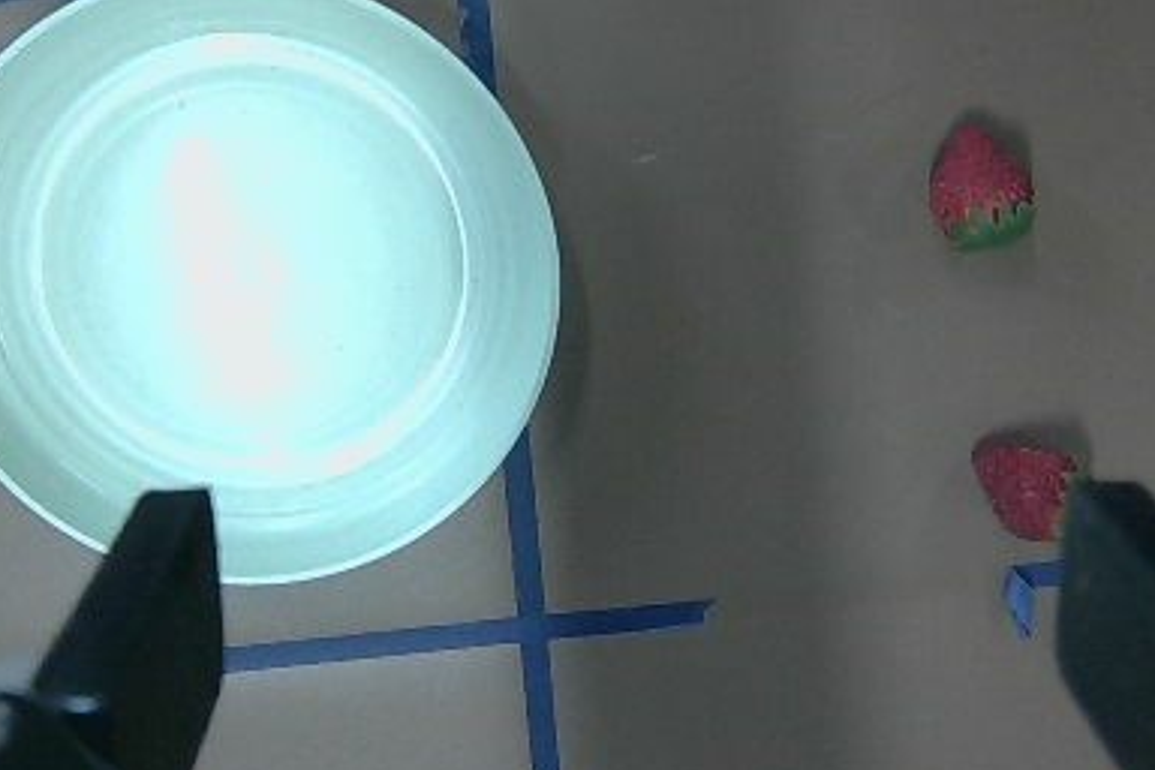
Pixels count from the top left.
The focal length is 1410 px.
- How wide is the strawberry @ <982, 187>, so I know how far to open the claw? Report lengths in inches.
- Just about 1.4in.
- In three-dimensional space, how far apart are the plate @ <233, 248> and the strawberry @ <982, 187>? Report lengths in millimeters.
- Approximately 237mm.
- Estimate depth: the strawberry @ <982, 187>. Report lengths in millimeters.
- It's roughly 438mm from the lens.
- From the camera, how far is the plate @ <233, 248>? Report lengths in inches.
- The depth is 17.8in.
